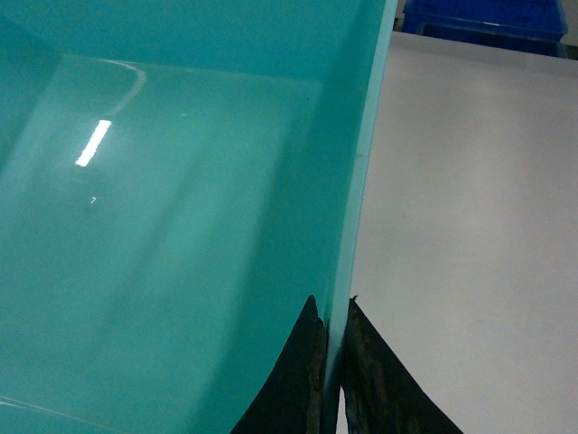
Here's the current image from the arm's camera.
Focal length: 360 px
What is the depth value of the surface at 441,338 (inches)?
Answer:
10.8 inches.
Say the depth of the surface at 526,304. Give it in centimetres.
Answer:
28.9 centimetres.
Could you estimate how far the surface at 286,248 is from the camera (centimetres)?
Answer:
20.2 centimetres.
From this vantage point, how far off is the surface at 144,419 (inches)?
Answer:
7.1 inches.
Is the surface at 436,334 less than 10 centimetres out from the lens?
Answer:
No.
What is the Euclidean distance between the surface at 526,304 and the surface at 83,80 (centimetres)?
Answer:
37.3 centimetres.
